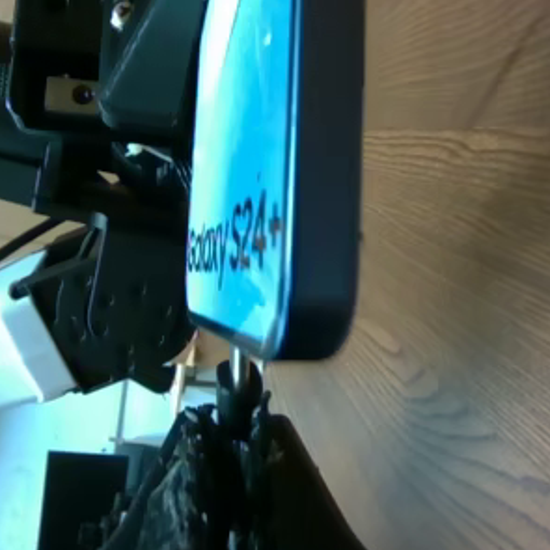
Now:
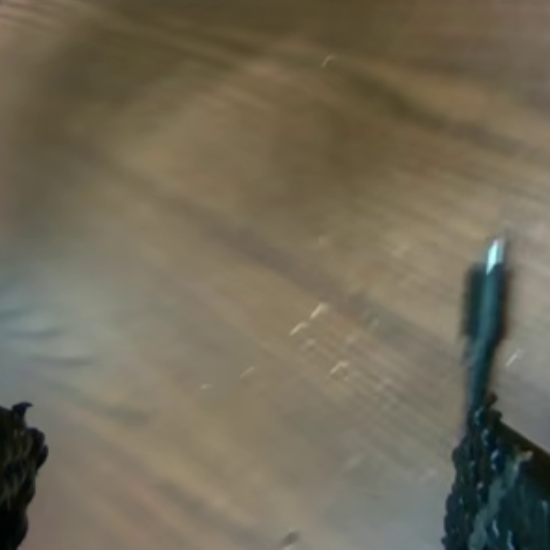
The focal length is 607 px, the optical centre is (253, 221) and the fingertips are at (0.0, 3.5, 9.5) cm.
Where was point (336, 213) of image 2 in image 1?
out of view
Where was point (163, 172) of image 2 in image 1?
[548, 263]
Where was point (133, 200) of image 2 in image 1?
[524, 290]
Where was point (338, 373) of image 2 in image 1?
out of view
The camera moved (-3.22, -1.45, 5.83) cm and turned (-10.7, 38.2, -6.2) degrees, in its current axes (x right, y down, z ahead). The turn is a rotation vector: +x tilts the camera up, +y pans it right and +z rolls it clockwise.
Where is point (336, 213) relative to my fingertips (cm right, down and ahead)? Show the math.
Match in image 1: out of view, so can't triangulate
Estimated depth ≈ 20.4 cm
Right of the camera = (x − centre x) × depth ÷ focal length = (336 − 253) × 20.4 ÷ 607 = 2.8 cm
Down from the camera = (y − centre y) × depth ÷ focal length = (213 − 221) × 20.4 ÷ 607 = -0.3 cm
From the fingertips = (right, down, depth) − fingertips = (2.8, -0.3, 20.4) − (0.0, 3.5, 9.5) = (2.8, -3.8, 10.9) cm
Would closing now pinch that exact spot? no
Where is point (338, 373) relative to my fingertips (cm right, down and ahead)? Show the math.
Match in image 1: out of view, so can't triangulate
Estimated depth ≈ 19.4 cm
Right of the camera = (x − centre x) × depth ÷ focal length = (338 − 253) × 19.4 ÷ 607 = 2.7 cm
Down from the camera = (y − centre y) × depth ÷ focal length = (373 − 221) × 19.4 ÷ 607 = 4.9 cm
From the fingertips = (right, down, depth) − fingertips = (2.7, 4.9, 19.4) − (0.0, 3.5, 9.5) = (2.7, 1.4, 9.9) cm
Would closing now pinch that exact spot? no
